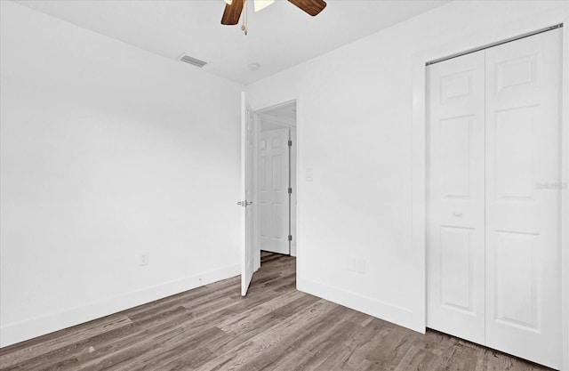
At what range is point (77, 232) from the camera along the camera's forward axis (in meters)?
2.36

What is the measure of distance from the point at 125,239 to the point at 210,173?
3.81 ft

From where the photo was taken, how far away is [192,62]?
3066mm

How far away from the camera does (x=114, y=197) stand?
2.58 m

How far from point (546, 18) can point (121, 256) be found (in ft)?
12.2

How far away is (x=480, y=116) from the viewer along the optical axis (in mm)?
1965

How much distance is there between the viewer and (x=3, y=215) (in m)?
2.03

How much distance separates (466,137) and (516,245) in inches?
31.5

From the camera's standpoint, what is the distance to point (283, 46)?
2.71m

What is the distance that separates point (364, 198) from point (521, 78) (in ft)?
4.50

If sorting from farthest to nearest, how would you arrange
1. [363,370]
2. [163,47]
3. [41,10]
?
1. [163,47]
2. [41,10]
3. [363,370]

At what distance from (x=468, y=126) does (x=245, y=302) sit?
2.46m

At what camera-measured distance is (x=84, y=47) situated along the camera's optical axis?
241cm

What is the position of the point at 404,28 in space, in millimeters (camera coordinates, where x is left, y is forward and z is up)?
(-997, 2299, 1313)

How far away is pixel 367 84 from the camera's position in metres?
2.52

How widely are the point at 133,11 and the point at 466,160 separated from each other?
2.79m

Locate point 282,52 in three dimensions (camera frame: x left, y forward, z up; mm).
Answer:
(23, 2816, 1363)

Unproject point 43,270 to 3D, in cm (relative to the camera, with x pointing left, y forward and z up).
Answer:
(191, 219, -67)

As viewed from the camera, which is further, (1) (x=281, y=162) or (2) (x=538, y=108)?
(1) (x=281, y=162)

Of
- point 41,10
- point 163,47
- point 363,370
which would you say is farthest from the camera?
point 163,47

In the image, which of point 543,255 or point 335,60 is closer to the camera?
point 543,255

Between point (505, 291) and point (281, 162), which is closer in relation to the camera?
point (505, 291)

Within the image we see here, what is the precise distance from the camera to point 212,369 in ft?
5.71
